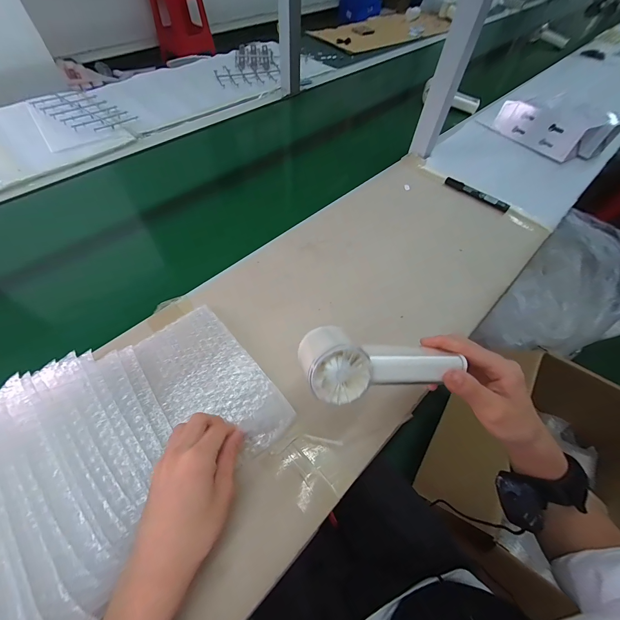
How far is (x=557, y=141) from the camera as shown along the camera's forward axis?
2.075 feet

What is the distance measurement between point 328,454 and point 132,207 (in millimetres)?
1004

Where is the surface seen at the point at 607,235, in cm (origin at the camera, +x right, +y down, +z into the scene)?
(85.9, -21.5, 83.0)

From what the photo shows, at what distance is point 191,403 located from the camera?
0.339 metres

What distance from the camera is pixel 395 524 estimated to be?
0.453 m

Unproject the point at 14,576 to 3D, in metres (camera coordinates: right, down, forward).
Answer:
(-0.208, 0.188, 0.203)

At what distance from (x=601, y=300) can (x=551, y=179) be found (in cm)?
38.6

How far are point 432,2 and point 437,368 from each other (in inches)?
66.37

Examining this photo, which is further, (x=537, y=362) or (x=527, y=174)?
(x=537, y=362)

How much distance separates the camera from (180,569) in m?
0.212

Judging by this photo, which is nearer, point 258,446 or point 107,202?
point 258,446

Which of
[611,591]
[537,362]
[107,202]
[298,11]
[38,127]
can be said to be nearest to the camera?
[611,591]

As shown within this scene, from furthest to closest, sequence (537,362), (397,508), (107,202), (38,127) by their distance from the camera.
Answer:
(107,202), (537,362), (38,127), (397,508)

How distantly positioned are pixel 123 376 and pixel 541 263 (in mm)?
1296

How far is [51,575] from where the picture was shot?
0.686ft

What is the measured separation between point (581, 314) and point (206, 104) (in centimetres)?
118.8

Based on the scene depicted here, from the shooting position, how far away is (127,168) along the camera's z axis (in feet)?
2.894

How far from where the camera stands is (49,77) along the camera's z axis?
897 millimetres

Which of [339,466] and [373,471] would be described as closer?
[339,466]

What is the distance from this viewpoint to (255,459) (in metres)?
0.319

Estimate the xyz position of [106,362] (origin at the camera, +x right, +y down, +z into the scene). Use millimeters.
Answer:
(-243, 63, 344)

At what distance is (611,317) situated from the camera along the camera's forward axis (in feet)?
2.636

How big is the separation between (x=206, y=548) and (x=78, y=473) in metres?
0.134
